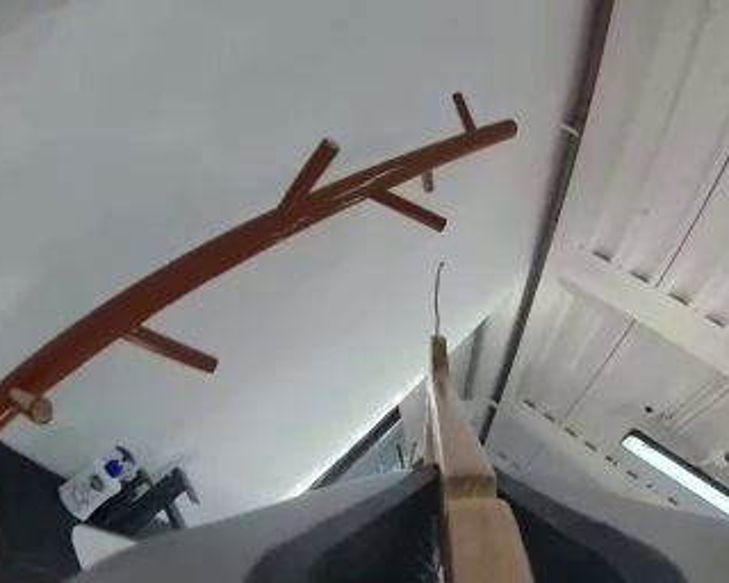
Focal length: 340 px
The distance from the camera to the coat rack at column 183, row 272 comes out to 0.309 m.
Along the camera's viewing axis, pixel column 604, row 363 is 1.827 m out.
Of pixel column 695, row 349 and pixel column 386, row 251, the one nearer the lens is pixel column 386, row 251.
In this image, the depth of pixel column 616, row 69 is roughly 1.005 m.
